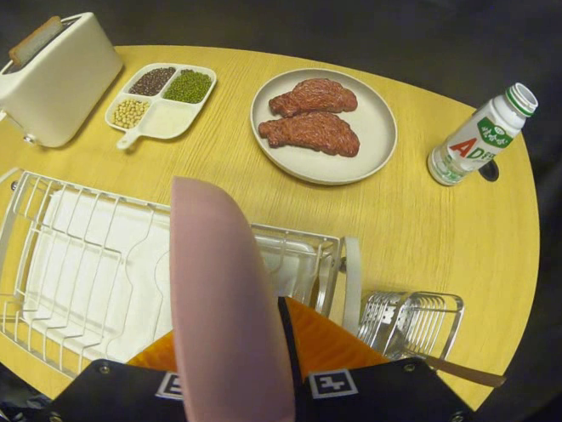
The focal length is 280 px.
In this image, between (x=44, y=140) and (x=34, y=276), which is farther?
(x=44, y=140)

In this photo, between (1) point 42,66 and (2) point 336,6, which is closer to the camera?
(1) point 42,66

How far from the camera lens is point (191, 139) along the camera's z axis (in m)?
0.359

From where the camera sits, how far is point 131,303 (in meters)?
0.269

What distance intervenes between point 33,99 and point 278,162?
13.89 inches

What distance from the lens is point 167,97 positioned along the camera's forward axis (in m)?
0.371

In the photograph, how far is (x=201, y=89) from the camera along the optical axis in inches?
15.00

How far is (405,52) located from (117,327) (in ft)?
2.049

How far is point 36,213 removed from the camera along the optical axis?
0.291 meters

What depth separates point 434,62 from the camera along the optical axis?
0.363m

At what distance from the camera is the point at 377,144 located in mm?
357

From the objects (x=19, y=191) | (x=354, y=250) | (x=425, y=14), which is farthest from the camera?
(x=425, y=14)

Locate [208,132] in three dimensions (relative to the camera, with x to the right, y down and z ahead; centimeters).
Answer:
(-10.0, -12.5, 36.5)

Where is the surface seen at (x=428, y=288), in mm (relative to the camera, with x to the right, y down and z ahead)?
(183, 112, 298)

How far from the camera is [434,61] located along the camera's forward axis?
1.190ft

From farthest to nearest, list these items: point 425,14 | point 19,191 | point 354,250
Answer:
point 425,14 > point 19,191 > point 354,250

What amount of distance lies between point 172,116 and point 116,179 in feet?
0.433

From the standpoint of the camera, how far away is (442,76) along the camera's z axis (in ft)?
1.264

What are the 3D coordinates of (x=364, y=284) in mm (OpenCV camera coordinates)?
(95, 96, 298)

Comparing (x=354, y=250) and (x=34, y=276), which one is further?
(x=34, y=276)

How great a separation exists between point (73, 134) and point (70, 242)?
20.7 cm

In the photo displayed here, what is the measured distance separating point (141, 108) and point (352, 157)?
32.3cm

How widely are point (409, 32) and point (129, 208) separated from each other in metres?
0.515
